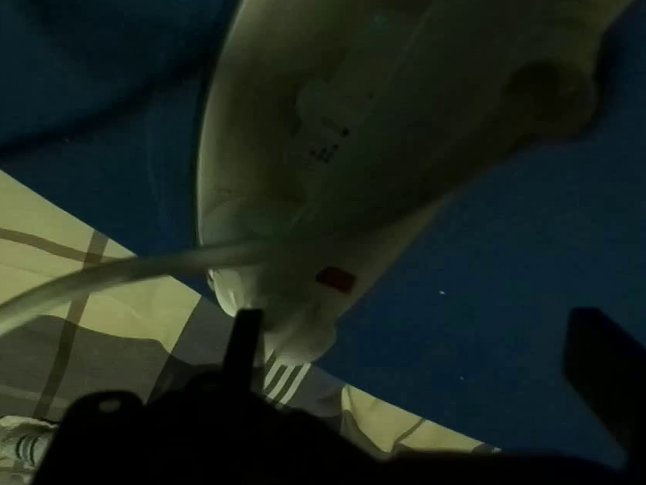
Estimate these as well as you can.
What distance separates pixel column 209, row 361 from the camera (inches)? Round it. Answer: 16 in, roughly.
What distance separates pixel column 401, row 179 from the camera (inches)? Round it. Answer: 6 in, roughly.
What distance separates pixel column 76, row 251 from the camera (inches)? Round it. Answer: 14 in, roughly.
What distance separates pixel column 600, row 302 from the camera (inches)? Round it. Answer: 14 in, roughly.
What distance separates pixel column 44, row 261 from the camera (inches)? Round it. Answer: 14 in, roughly.
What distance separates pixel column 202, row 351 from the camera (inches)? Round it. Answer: 16 in, roughly.
